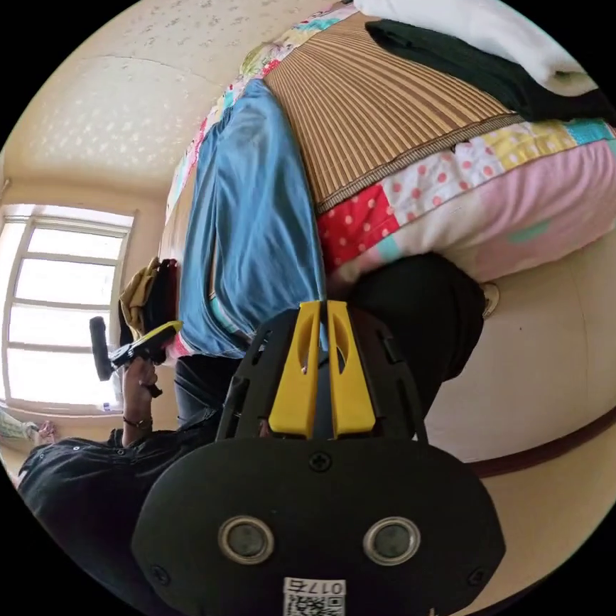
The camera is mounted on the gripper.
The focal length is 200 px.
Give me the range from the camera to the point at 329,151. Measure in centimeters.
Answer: 19.3cm
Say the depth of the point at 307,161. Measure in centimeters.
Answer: 21.6cm
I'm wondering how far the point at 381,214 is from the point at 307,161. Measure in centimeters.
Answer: 13.5cm
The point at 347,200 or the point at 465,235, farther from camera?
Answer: the point at 347,200
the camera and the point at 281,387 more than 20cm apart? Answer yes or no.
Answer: no
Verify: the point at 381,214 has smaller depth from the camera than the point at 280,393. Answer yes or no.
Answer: no
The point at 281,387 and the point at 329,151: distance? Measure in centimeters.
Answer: 24.9cm
